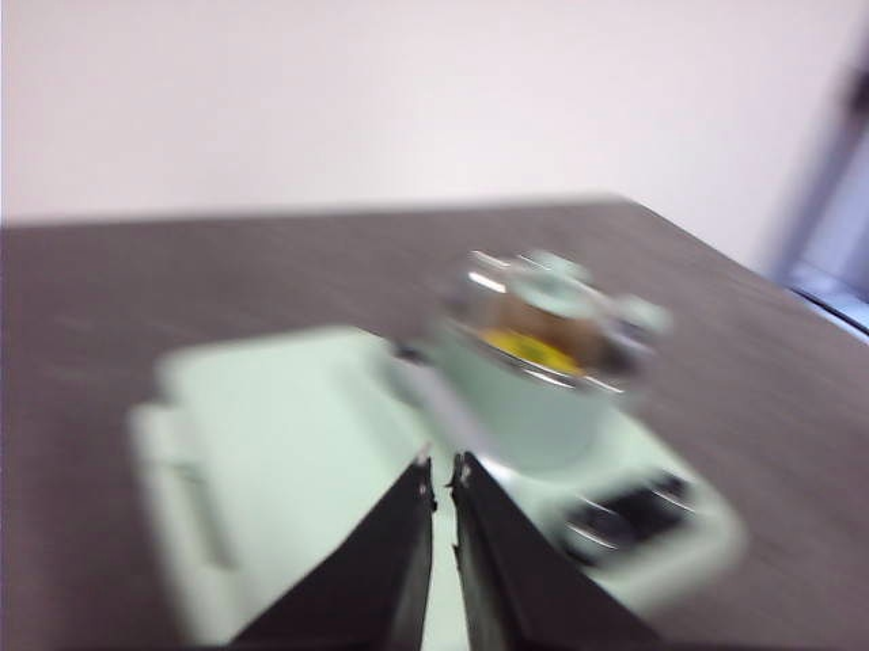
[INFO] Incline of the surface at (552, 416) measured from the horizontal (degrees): 89°
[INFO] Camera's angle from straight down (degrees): 56°
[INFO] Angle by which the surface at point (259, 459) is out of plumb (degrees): 89°
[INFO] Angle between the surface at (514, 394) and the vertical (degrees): 2°
